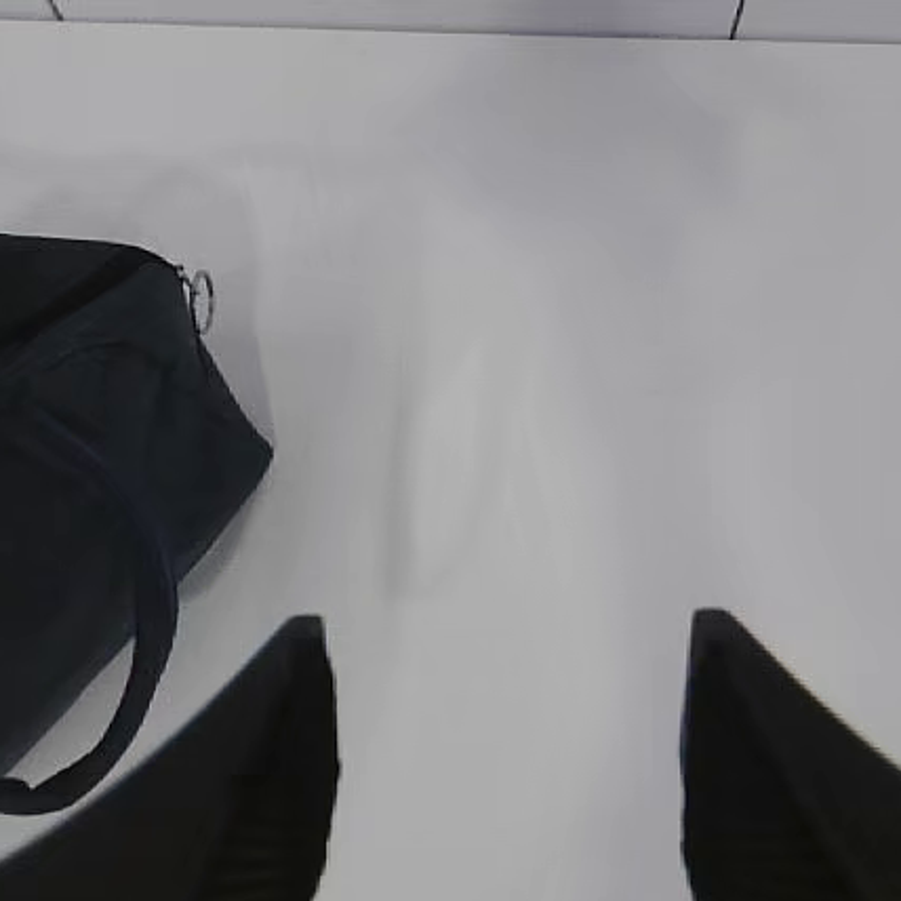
Operator: How far off is the lunch bag at (5, 506) from whoever took this picture?
Robot: 36.4 cm.
